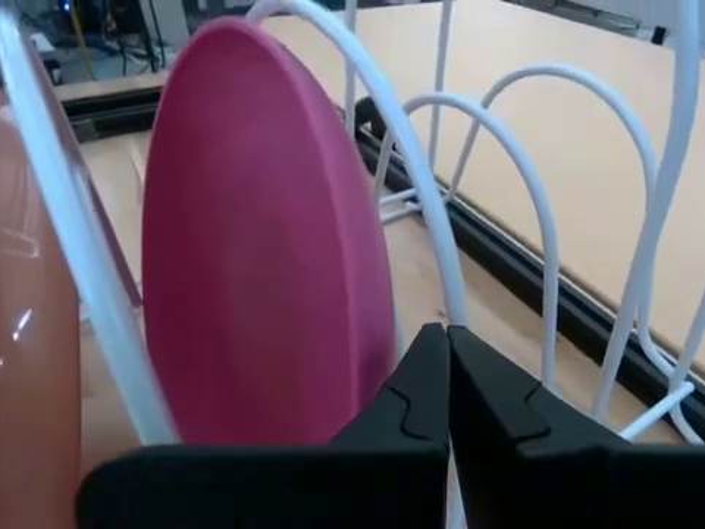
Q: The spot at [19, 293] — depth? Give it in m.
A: 0.11 m
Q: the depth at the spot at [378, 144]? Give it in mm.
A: 451 mm
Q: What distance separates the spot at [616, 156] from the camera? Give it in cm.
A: 46 cm
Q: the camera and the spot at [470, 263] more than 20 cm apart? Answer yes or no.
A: yes
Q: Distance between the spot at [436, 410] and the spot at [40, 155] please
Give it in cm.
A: 8 cm
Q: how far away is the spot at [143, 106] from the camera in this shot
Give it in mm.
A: 539 mm
